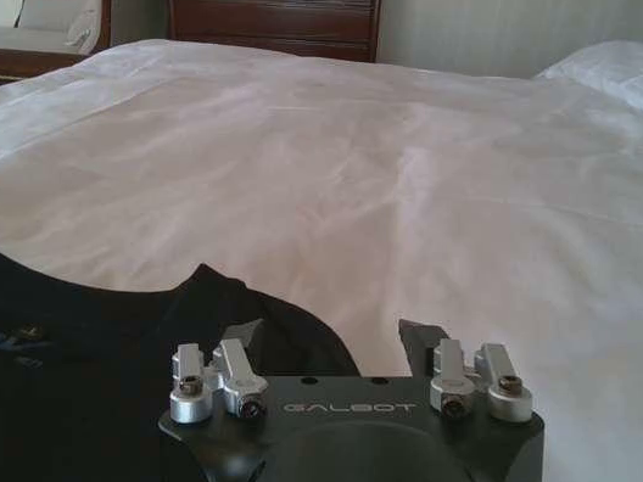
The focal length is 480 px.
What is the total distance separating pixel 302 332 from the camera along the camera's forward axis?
0.798 ft

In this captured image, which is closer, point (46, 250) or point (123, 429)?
point (123, 429)

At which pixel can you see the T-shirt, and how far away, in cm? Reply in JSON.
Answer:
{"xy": [60, 343], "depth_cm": 24.9}

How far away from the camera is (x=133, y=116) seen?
591mm

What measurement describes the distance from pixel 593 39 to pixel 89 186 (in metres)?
3.064

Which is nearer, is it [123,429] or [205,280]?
[123,429]

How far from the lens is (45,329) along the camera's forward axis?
25.6cm

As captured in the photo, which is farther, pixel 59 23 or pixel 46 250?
pixel 59 23

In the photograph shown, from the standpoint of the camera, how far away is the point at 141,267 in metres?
0.315

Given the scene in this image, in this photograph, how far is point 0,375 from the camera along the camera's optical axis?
22.0 centimetres

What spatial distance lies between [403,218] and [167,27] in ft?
9.412

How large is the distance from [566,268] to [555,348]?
3.36 inches

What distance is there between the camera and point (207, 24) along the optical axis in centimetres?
251.0

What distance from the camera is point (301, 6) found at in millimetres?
2399

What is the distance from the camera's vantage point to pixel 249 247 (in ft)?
1.128

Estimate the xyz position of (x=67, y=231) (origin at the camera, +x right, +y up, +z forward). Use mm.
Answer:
(-190, 7, 351)

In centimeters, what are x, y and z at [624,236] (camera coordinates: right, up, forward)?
(23.7, 0.4, 37.8)

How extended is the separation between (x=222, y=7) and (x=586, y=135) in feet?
7.590
